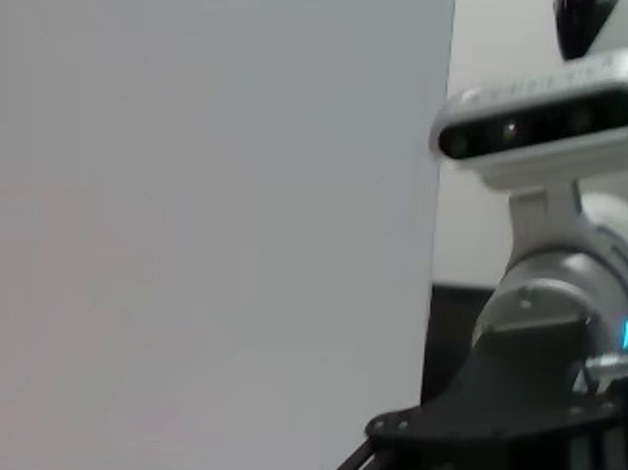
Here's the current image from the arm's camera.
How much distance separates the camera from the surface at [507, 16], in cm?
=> 260.1 centimetres.
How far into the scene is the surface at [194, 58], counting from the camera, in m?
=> 0.843 metres.
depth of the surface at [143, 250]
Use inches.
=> 33.6 inches.
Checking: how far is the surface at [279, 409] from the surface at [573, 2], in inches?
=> 59.2 inches.
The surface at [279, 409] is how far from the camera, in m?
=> 0.851 metres.
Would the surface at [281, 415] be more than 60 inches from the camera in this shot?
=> No.
